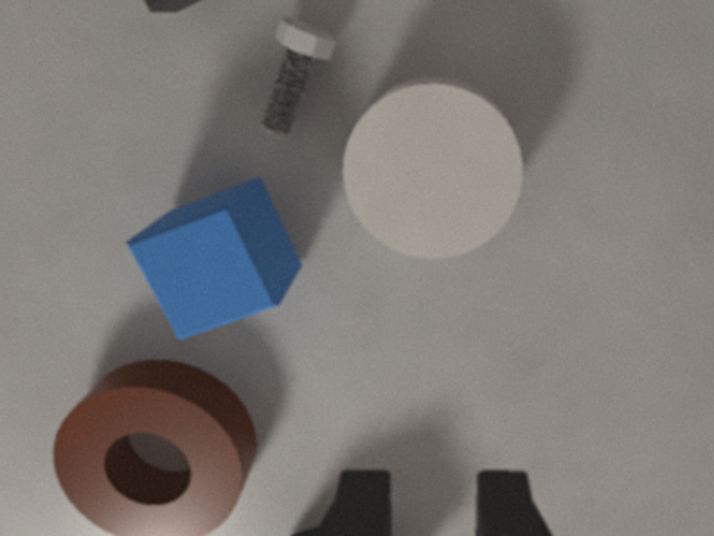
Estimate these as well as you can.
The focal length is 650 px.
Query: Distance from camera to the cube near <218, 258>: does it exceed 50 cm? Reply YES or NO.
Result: NO
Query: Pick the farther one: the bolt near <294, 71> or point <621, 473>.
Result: point <621, 473>
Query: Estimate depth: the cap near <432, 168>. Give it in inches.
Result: ~7.6 in
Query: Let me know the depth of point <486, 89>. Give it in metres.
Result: ~0.202 m
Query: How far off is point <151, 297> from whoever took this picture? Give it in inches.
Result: ~9.8 in
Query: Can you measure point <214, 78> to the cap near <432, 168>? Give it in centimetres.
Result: ~7.9 cm
